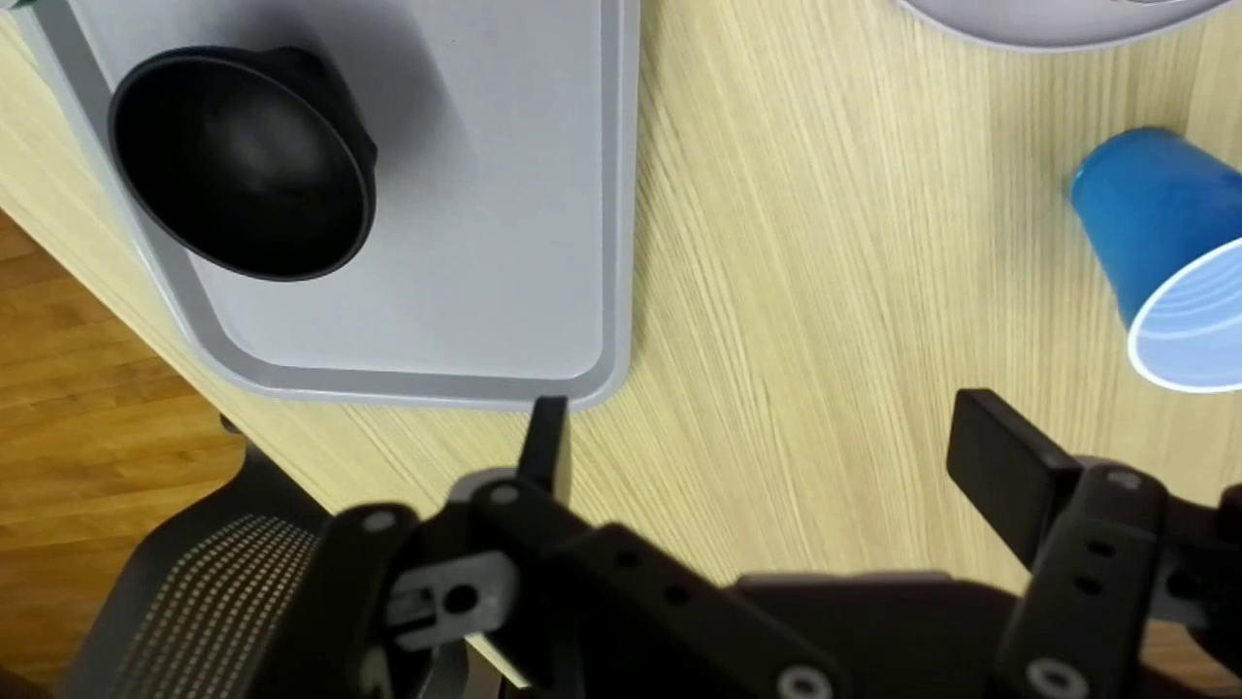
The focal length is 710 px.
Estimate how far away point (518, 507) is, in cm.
10.9
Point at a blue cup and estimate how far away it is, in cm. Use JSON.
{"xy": [1154, 213], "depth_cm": 32.1}
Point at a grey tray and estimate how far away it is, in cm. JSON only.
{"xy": [484, 385], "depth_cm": 50.8}
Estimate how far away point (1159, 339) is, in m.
0.345
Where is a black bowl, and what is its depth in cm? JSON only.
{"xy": [242, 166], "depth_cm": 38.5}
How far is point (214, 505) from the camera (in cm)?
93.4
